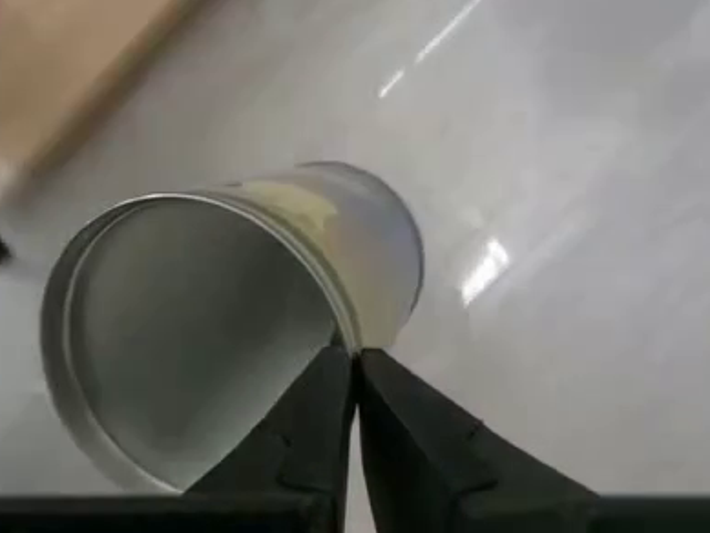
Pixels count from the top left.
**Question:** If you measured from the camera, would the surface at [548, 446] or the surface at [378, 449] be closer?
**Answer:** the surface at [378, 449]

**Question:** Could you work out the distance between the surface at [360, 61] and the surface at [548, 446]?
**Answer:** about 19.8 centimeters

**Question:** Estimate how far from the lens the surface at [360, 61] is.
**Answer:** about 27.7 centimeters

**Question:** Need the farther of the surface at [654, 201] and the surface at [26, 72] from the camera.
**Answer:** the surface at [654, 201]

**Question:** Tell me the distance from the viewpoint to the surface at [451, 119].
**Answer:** about 27.8 centimeters

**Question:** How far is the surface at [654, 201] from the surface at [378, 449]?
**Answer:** about 24.2 centimeters

